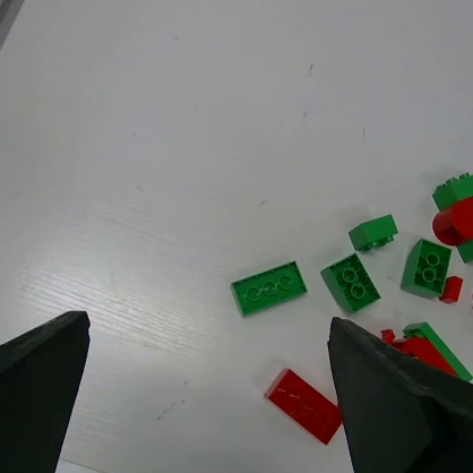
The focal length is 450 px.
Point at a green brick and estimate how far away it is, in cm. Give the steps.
Location: (267, 287)
Edge pixels: (237, 300), (301, 277)
Size in the image = sqrt((301 - 237)^2 + (300 - 277)^2) = 68 px
Physical size: about 6.4 cm
Depth = focal length * physical size / size in the image = 450 * 6.4 / 68 = 42.4 cm
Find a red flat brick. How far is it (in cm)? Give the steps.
Location: (304, 403)
Edge pixels: (294, 421), (317, 391)
Size in the image = sqrt((317 - 294)^2 + (421 - 391)^2) = 38 px
Physical size: about 3.2 cm
Depth = focal length * physical size / size in the image = 450 * 3.2 / 38 = 37.9 cm
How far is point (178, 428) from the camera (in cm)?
37.9
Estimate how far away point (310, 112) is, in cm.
45.2
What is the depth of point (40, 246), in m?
0.395
